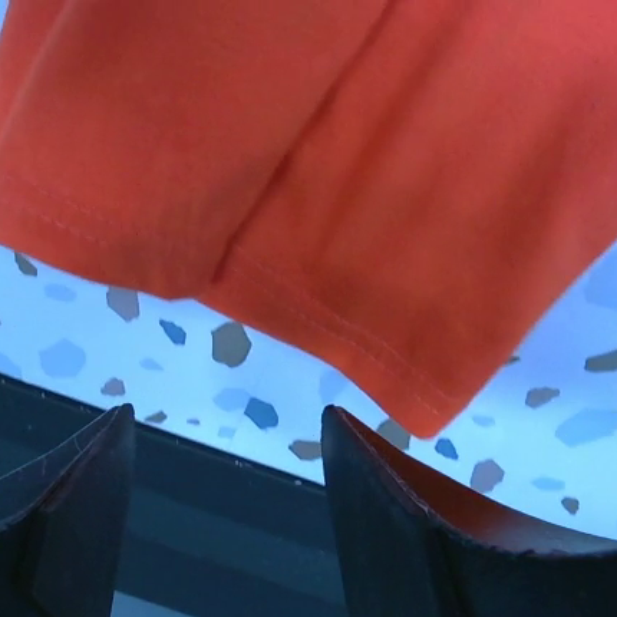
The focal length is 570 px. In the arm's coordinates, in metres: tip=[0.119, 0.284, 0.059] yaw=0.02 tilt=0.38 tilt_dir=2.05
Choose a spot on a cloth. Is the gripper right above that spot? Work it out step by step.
Cloth: pixel (379, 180)
Going straight down, the gripper lands at: (255, 327)
Gap right in the image ≈ 0.034 m
Gap up in the image ≈ 0.054 m
Image right, in the arm's axes = (cos(yaw), sin(yaw)) = (cos(0.02), sin(0.02)) = (1.000, 0.020)
Image up, in the arm's axes = (-sin(yaw), cos(yaw)) = (-0.020, 1.000)
Move = gap right × image right + gap up × image up = 0.034 × (1.000, 0.020) + 0.054 × (-0.020, 1.000) = (0.033, 0.055) m
New position = tip + move = (0.119, 0.284) + (0.033, 0.055) = (0.152, 0.339) m
Length of the move = √(0.033² + 0.055²) = 0.064 m
Lined up (within 0.02 m)? 0.064 ≥ 0.02, so no
